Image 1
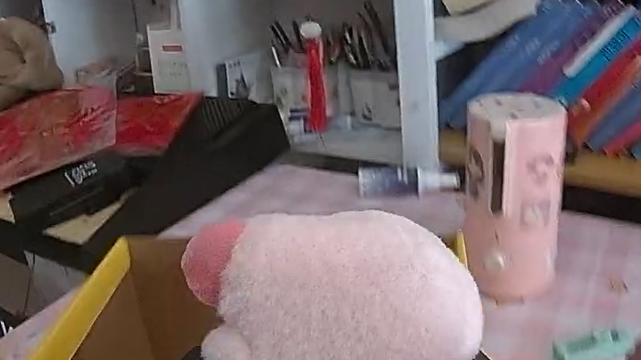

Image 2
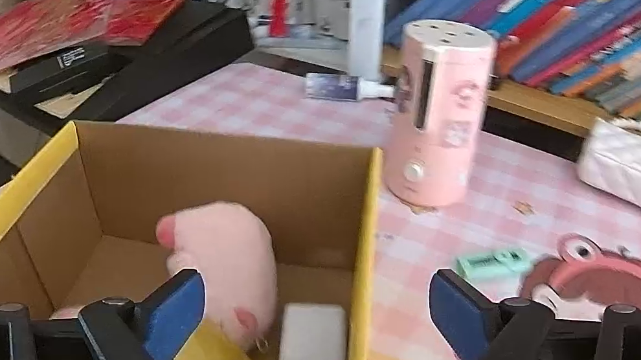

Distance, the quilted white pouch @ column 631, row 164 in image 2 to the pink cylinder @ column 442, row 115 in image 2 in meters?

0.233 m

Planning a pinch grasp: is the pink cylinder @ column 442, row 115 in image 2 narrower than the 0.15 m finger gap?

Yes

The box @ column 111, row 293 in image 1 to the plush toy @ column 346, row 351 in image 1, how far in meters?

0.308 m

